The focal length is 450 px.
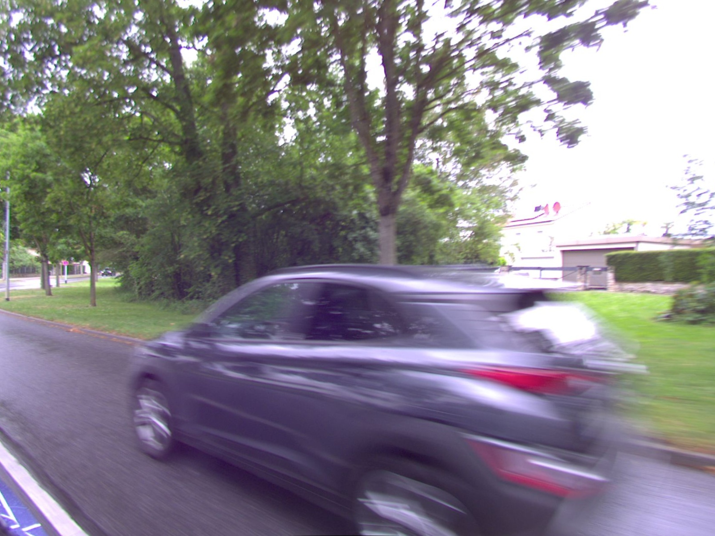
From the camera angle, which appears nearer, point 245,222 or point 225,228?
point 225,228

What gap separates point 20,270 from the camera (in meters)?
71.0

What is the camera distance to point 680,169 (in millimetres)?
12953

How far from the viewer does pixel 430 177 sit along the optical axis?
38.0 ft

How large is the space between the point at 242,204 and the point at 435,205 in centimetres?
629

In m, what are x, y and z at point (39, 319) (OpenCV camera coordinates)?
(-10.78, 1.70, 14.90)

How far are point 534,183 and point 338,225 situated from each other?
1001 centimetres

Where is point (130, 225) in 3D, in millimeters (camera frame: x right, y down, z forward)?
(-13977, -2550, 27166)

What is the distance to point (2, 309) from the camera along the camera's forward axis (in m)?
19.4

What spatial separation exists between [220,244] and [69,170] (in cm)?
462

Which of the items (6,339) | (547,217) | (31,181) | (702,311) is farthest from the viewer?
(547,217)

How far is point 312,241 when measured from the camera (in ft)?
51.0

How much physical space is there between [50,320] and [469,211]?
45.9 ft

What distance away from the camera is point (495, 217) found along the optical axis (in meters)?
15.1

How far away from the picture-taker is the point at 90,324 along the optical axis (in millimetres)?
12370

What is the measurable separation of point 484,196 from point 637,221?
23.1m

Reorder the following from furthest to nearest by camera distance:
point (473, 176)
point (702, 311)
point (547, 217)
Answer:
point (547, 217), point (473, 176), point (702, 311)

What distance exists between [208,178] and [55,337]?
560cm

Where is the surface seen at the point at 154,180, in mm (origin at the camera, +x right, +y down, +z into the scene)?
(-8261, -3479, 17977)

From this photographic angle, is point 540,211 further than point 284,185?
Yes

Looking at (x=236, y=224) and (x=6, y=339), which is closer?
(x=6, y=339)

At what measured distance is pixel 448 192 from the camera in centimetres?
1177

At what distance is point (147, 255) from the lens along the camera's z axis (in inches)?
841
